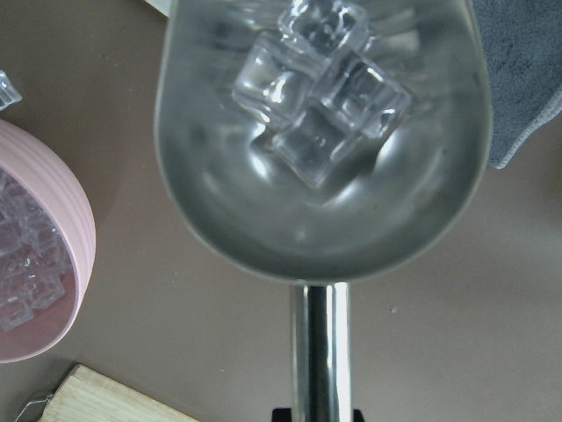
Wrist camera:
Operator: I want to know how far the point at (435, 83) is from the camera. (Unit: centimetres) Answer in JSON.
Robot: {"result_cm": 12.4}
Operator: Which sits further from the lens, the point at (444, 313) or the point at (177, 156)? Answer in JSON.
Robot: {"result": "point at (444, 313)"}
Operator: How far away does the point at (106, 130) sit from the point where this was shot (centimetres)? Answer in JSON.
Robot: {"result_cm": 32.2}
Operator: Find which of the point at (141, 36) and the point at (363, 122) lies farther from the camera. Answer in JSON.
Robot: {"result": "point at (141, 36)"}
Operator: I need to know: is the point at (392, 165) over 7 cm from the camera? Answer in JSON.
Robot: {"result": true}
